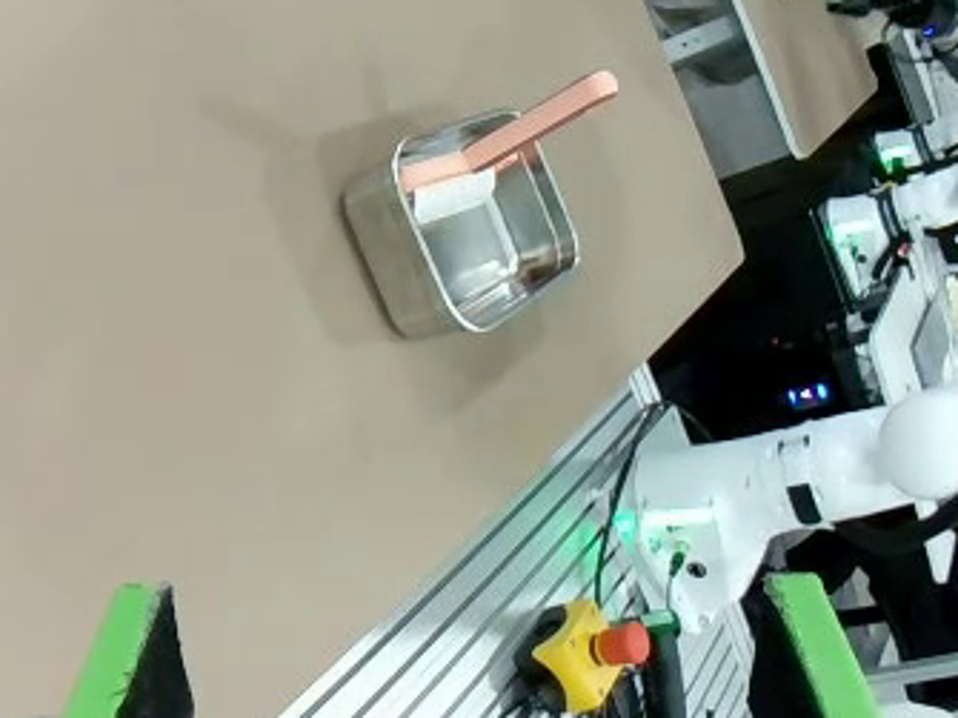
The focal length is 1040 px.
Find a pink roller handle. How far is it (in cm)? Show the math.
Location: (581, 95)
Edges: (402, 188), (615, 85)
Size in pixels = sqrt((615 - 402)^2 + (188 - 85)^2) = 237 px
True size: about 14.3 cm
Depth = focal length * true size / size in pixels = 1040 * 14.3 / 237 = 62.8 cm
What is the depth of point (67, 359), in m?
0.458
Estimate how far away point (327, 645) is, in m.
0.538
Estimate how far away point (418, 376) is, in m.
0.658
